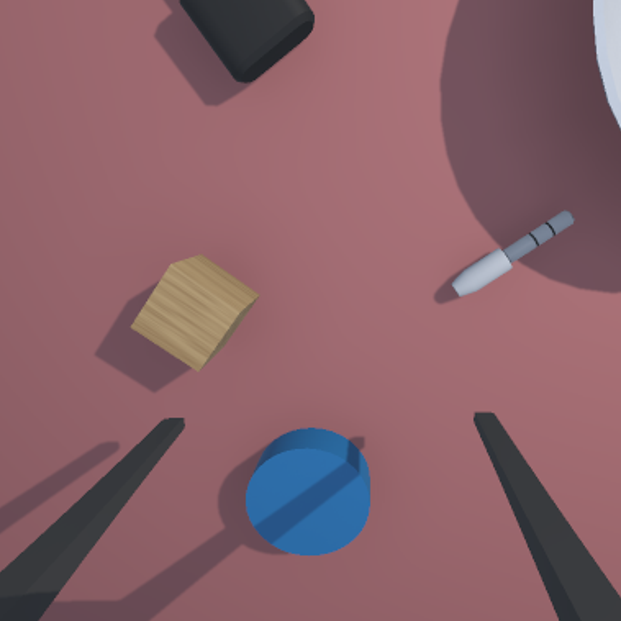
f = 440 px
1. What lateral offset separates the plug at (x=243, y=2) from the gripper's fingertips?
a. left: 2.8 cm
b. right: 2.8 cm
a
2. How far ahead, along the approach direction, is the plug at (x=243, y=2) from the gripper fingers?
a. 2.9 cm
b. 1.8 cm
a
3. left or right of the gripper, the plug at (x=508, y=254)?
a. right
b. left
a
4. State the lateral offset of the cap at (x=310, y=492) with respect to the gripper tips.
Left: 1.2 cm.
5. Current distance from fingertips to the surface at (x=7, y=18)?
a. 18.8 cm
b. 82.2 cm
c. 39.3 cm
a
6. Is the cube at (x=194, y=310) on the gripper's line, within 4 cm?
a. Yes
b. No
b
